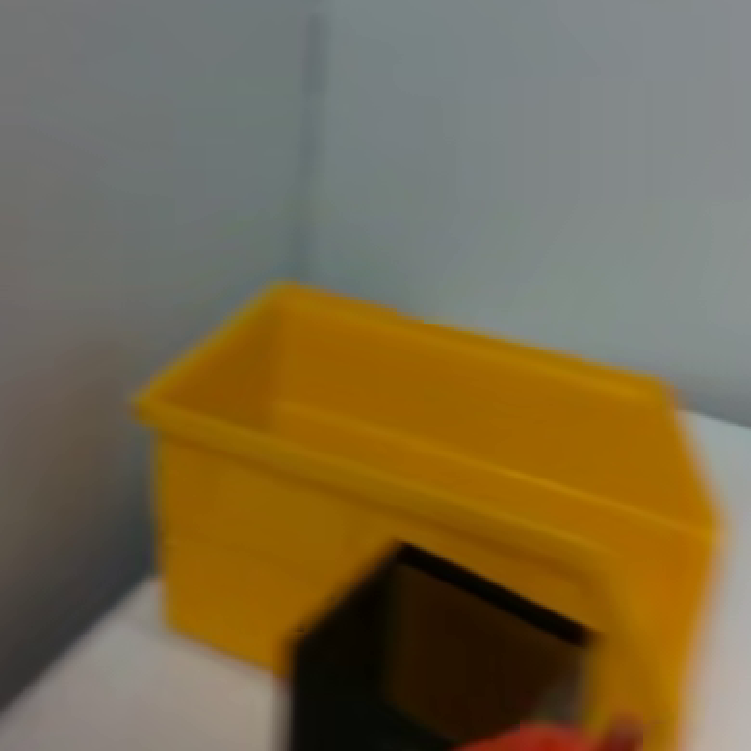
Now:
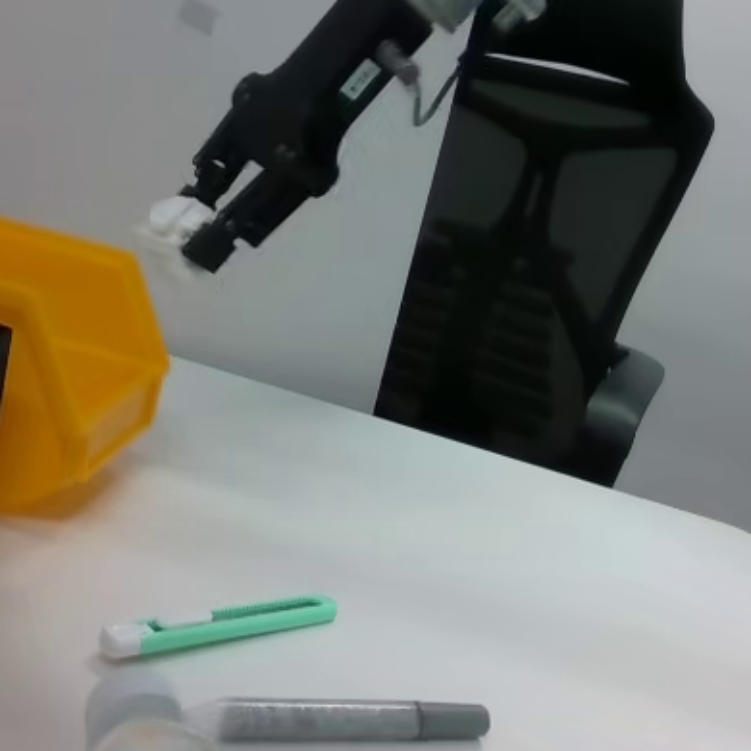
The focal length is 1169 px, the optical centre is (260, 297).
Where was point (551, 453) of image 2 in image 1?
out of view
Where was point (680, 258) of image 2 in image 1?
out of view
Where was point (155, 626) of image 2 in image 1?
out of view
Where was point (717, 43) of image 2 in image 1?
out of view
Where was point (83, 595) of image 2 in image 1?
out of view
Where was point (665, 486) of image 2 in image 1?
out of view
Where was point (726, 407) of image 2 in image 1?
out of view
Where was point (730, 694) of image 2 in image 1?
out of view
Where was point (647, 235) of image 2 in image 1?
out of view
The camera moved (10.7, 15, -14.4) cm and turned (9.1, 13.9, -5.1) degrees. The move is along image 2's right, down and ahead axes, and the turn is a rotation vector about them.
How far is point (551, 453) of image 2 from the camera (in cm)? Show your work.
In image 1: out of view, so can't triangulate
Depth by eye ~ 166.1 cm
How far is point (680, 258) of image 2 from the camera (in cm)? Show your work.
In image 1: out of view, so can't triangulate
Depth by eye ~ 235.3 cm
